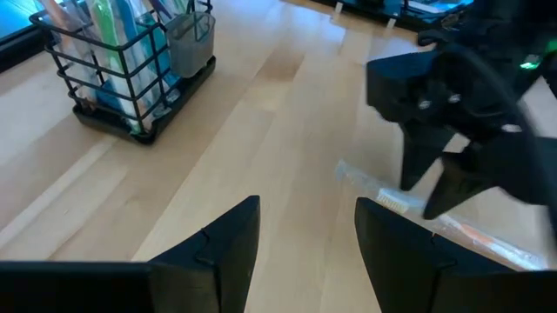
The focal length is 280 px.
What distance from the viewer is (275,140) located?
0.30 meters

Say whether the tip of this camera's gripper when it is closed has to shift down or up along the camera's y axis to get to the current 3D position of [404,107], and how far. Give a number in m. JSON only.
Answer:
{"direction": "up", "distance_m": 0.053}

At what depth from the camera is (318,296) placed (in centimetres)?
20.9

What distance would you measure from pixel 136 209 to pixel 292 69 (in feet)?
0.89

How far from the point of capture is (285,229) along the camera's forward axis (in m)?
0.24

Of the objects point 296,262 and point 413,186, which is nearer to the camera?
point 296,262

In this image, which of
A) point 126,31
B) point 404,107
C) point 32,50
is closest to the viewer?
point 404,107

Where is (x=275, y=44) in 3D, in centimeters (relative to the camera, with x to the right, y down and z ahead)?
(-0.9, -17.6, 43.0)

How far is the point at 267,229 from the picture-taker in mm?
236

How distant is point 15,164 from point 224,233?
26.6 centimetres

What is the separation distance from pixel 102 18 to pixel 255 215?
198 millimetres

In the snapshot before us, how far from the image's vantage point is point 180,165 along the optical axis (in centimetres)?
26.3

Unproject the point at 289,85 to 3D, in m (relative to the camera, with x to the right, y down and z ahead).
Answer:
(0.011, -0.097, 0.369)

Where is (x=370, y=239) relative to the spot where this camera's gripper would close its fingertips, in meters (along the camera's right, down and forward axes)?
(0.019, 0.007, -0.019)

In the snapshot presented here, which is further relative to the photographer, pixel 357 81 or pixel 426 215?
pixel 357 81

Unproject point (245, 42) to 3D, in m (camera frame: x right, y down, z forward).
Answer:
(-0.053, -0.176, 0.422)

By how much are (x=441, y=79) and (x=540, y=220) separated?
0.23 m

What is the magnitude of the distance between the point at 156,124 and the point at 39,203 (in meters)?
0.11

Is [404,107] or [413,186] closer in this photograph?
[404,107]

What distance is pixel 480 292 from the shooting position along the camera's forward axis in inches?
1.88

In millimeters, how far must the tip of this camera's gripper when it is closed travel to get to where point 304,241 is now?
135

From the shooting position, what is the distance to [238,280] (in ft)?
0.25

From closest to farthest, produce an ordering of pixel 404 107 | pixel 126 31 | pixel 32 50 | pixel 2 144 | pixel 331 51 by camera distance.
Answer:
pixel 404 107 → pixel 126 31 → pixel 2 144 → pixel 32 50 → pixel 331 51

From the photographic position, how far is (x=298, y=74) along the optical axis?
391 millimetres

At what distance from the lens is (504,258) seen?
0.831 feet

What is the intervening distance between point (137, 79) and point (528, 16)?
10.78 inches

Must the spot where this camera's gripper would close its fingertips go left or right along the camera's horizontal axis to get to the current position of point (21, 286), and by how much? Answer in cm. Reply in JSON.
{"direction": "left", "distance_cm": 4.3}
